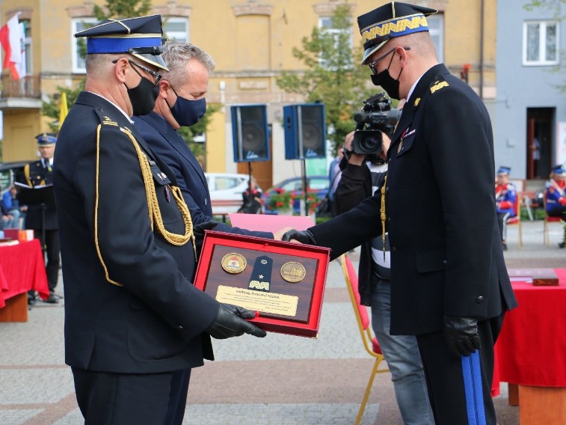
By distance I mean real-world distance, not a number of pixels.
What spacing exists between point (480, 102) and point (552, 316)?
1853mm

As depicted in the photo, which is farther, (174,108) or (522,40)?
(522,40)

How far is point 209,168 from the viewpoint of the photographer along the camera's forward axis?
108 feet

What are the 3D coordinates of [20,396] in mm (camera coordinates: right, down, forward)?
(-1956, 1374, 6347)

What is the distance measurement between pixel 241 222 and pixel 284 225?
230mm

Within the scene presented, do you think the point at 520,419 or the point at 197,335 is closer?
the point at 197,335

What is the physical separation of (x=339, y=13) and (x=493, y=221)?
25276 millimetres

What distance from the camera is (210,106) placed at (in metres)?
27.5

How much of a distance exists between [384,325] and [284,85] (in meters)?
24.2

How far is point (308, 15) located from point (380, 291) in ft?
92.9

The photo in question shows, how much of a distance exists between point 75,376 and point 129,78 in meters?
1.09

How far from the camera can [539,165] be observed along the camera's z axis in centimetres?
3338

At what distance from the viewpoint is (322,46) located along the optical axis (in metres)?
27.4

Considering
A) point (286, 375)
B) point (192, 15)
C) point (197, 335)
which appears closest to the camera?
point (197, 335)

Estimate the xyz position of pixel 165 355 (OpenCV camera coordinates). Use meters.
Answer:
(-0.41, 0.50, 2.97)

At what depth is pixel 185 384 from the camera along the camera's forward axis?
11.6ft

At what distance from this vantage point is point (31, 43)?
33060mm

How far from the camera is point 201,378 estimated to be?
6.86 meters

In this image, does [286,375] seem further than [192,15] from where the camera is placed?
No

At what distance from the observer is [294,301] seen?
10.7 ft

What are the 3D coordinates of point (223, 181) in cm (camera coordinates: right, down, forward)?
(-179, -94, 2572)

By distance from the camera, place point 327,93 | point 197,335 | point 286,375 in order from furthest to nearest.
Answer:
point 327,93 > point 286,375 > point 197,335

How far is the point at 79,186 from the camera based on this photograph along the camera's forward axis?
2827 mm
